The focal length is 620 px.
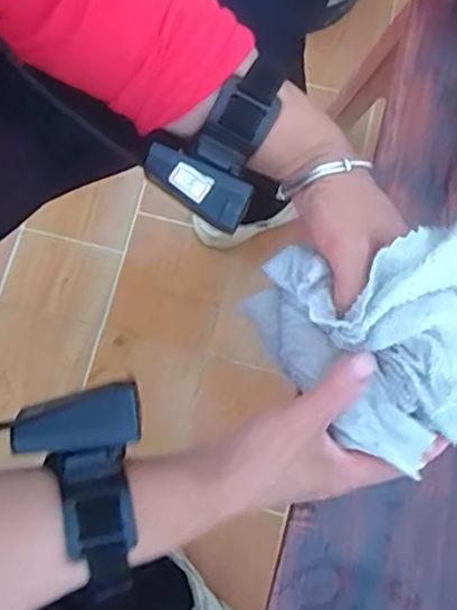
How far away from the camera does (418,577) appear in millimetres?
463

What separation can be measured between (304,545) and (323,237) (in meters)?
0.243

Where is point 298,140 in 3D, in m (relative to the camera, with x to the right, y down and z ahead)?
(0.040, -0.095, 0.356)

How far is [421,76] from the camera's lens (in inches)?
21.69

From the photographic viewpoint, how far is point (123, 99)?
0.355 m

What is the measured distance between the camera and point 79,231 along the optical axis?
84.4 centimetres

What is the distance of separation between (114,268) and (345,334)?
545 millimetres

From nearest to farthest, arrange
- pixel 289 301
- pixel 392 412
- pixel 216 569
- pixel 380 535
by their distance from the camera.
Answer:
pixel 392 412
pixel 289 301
pixel 380 535
pixel 216 569

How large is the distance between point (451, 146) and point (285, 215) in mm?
284

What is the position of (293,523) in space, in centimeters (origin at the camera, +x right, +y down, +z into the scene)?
(4.7, 16.0, 47.2)

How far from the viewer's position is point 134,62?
0.329 meters

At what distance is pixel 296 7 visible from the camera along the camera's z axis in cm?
83.6

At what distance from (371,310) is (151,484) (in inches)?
5.98

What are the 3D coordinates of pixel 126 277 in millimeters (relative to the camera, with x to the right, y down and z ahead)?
(-141, -38, 855)

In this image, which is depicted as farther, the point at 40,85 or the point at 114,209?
the point at 114,209

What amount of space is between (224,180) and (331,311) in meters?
0.099

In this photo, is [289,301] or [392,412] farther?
[289,301]

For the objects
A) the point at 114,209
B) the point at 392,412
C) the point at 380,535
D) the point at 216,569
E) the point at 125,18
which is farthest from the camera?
the point at 114,209

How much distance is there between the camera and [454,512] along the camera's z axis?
47.1 centimetres

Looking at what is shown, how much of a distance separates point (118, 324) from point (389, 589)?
0.485 metres

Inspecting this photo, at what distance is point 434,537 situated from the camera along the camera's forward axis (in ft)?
1.538

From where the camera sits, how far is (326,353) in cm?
37.9

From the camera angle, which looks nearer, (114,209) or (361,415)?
(361,415)
